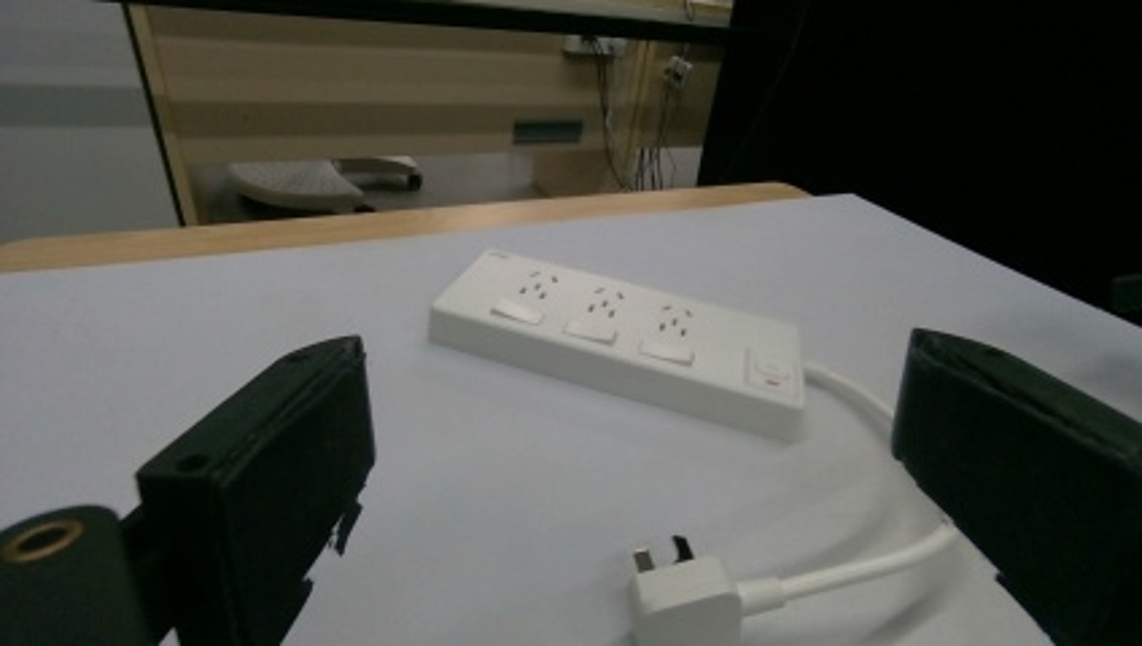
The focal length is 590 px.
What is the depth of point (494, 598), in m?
0.22
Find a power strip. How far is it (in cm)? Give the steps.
Pixel: (661, 348)
Edge pixels: (444, 294), (804, 386)
Apparent size = sqrt((804 - 444)^2 + (386 - 294)^2) = 372 px
True size: about 21.1 cm
Distance = focal length * true size / apparent size = 590 * 21.1 / 372 = 33.5 cm
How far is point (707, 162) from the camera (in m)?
1.63
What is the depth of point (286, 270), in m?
0.39
